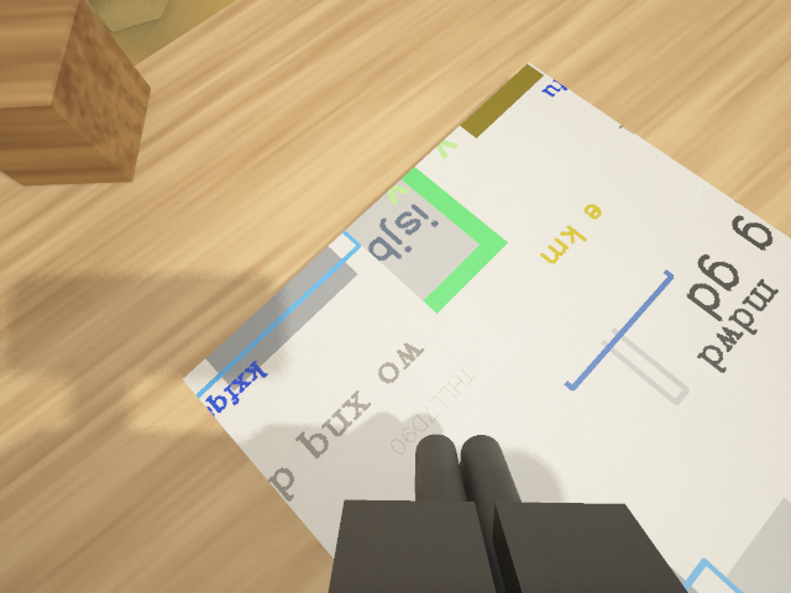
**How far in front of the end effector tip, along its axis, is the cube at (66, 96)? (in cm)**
4.9 centimeters

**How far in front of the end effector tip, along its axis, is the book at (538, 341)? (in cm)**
3.0 centimeters

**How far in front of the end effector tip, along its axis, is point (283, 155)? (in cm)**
7.5 centimeters

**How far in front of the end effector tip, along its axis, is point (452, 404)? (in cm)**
2.3 centimeters

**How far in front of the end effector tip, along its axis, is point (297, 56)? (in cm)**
9.6 centimeters

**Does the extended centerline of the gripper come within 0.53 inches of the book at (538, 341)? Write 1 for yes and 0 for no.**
0

